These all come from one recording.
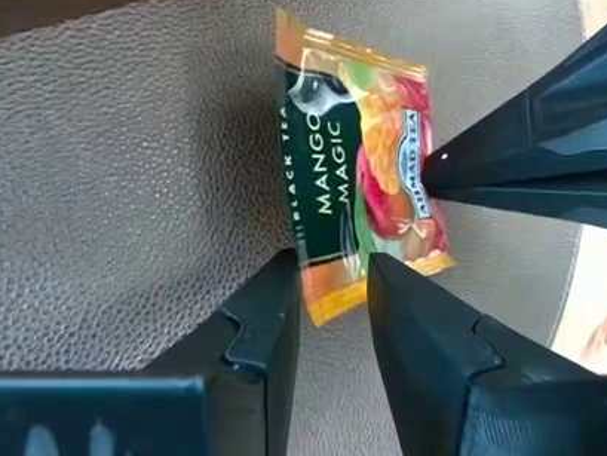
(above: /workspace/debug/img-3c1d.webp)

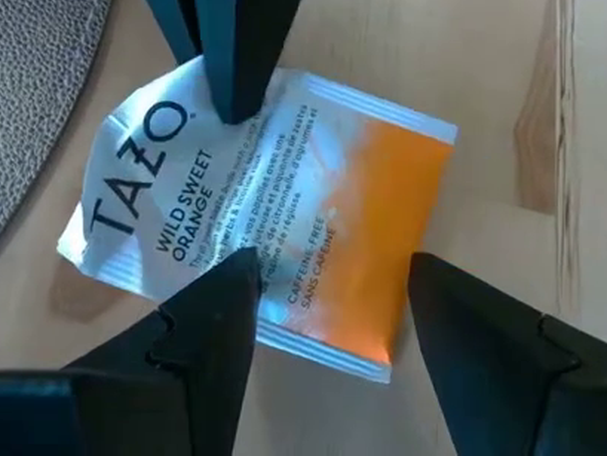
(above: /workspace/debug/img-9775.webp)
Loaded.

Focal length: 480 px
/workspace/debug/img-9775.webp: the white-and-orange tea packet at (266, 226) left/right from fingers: 17 millimeters to the left
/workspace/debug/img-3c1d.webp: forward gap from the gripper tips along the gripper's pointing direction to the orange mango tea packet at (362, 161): 23 millimeters
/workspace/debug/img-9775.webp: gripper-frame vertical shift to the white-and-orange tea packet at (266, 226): 11 millimeters up
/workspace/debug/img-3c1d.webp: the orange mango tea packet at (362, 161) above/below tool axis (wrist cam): 21 millimeters up
